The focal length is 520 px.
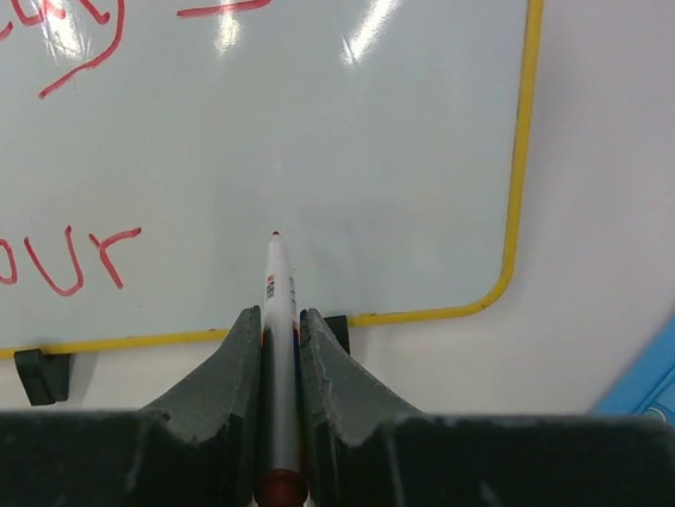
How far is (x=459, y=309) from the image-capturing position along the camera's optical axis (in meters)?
0.281

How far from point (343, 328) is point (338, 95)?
0.377 feet

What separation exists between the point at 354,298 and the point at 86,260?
0.136 meters

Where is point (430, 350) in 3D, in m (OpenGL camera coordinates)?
(0.050, -0.053, -0.289)

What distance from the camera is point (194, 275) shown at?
25.4 centimetres

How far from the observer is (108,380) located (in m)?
0.272

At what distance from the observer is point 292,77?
22.1 centimetres

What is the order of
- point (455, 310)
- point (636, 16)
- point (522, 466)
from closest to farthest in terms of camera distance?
point (522, 466) < point (455, 310) < point (636, 16)

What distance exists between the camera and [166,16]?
20.4 centimetres

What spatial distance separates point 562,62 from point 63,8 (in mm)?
352

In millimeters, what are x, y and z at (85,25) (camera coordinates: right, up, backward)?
(-103, 93, -201)

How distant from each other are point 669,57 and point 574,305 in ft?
0.763

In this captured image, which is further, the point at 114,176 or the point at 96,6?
the point at 114,176

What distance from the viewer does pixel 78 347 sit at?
0.863 ft

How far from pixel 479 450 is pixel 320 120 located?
0.210 meters

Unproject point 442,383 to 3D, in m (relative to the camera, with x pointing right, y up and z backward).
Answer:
(0.055, -0.069, -0.280)

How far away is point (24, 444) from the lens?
3.1 cm

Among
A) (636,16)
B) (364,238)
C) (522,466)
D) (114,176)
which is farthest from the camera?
(636,16)

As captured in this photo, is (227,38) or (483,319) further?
(483,319)

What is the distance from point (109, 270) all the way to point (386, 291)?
0.462 ft

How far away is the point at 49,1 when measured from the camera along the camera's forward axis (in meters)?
0.196

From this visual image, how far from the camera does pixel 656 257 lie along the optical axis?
12.57 inches

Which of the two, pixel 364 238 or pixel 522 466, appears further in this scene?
pixel 364 238
